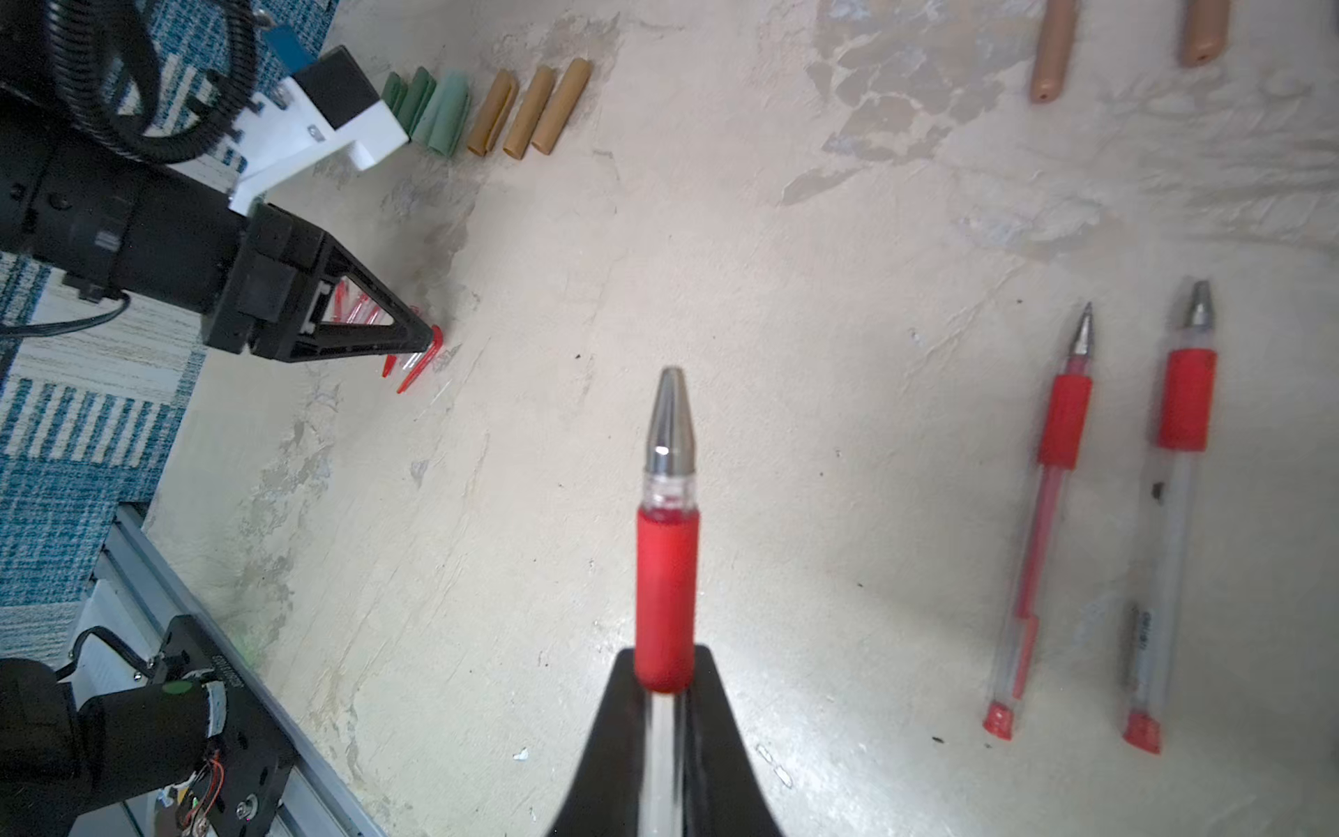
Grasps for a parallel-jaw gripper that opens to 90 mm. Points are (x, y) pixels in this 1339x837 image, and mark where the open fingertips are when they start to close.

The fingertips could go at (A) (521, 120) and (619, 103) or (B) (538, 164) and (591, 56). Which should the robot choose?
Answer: B

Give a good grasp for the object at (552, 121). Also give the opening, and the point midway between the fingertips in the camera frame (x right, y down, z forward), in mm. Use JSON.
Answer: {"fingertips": [[533, 169], [602, 52]], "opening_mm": 82, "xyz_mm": [-62, -182, 306]}

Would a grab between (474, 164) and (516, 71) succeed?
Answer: Yes

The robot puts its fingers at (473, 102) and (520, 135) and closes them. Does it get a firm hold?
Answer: No

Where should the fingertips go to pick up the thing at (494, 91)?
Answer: [[474, 163], [520, 72]]

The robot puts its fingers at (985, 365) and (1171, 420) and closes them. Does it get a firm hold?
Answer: No

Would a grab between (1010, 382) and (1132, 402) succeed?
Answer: Yes

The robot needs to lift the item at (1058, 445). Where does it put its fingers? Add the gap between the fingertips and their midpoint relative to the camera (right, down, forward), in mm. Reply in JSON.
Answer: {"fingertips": [[1011, 385], [1128, 405]], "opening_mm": 32, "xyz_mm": [140, -6, 163]}

